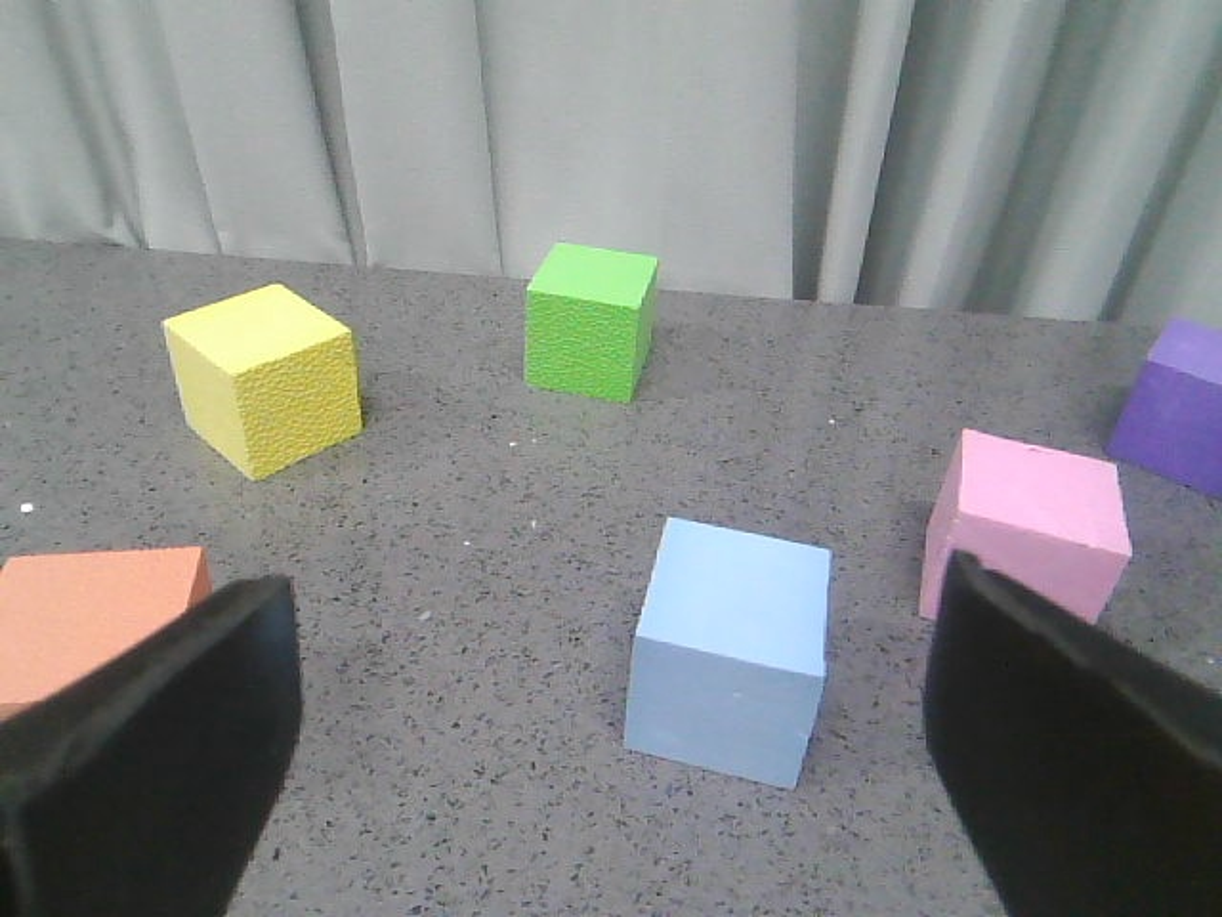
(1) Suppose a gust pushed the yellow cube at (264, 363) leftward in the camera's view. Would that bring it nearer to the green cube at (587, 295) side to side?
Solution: no
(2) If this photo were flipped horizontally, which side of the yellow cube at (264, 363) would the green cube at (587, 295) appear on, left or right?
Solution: left
